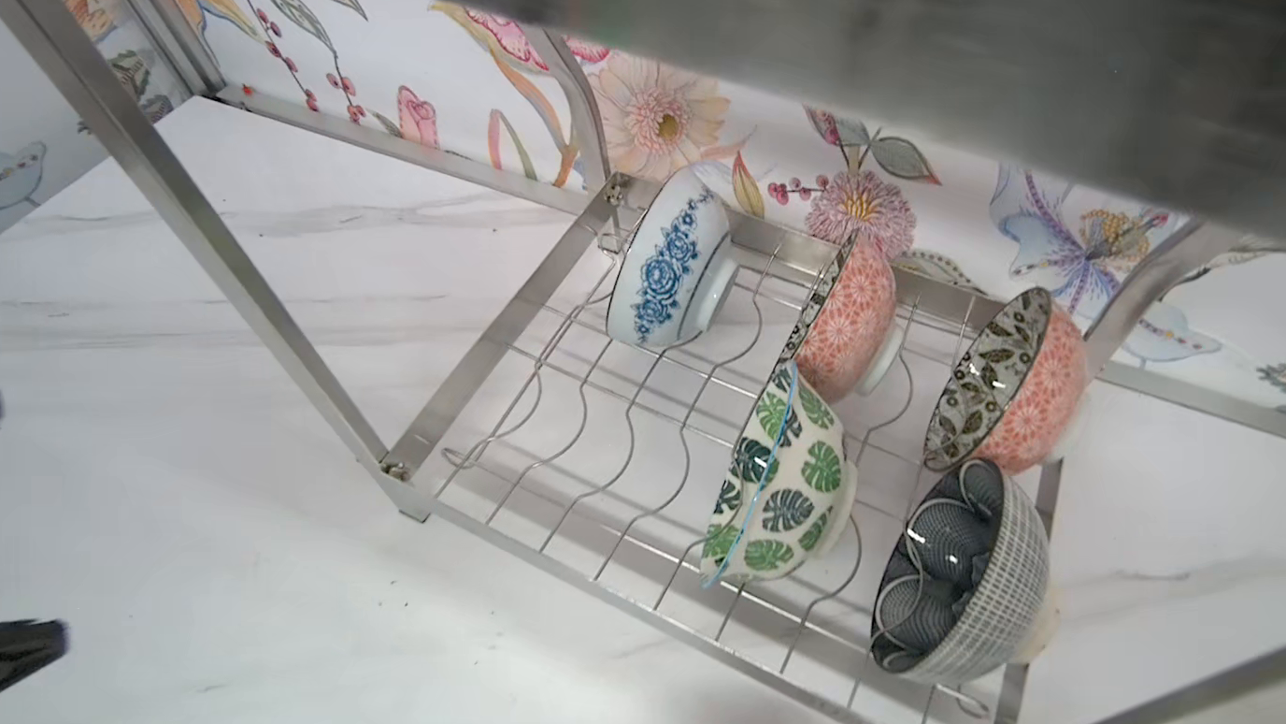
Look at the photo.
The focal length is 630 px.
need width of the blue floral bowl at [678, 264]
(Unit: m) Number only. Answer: 0.068
